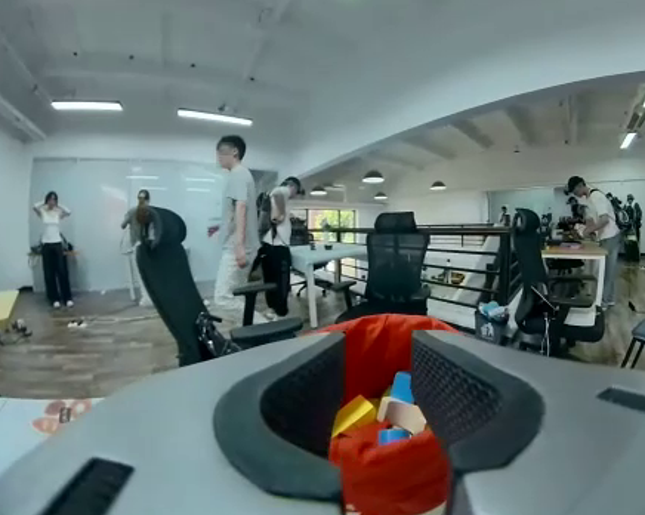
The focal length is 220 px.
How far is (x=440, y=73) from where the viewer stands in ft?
5.28

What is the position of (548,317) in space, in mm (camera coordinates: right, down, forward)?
(1275, 419, 888)

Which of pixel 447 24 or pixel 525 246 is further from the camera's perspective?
pixel 447 24

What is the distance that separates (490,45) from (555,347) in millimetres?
2555

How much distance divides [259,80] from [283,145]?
1620mm

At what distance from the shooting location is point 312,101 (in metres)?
3.81

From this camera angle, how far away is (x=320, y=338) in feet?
0.34

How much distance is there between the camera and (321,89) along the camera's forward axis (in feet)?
11.46

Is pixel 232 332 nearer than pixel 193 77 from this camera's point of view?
Yes

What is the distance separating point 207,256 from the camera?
177.36 inches

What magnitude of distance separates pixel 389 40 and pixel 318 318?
3.71m

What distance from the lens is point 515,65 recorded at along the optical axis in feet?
3.21

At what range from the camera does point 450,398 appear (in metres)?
0.07

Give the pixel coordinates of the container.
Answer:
(385, 481)

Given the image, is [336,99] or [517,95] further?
[336,99]

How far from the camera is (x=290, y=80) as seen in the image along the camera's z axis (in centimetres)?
345.3

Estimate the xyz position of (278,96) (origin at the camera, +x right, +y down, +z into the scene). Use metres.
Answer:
(-1.017, -3.115, 3.816)

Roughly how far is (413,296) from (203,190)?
14.834ft
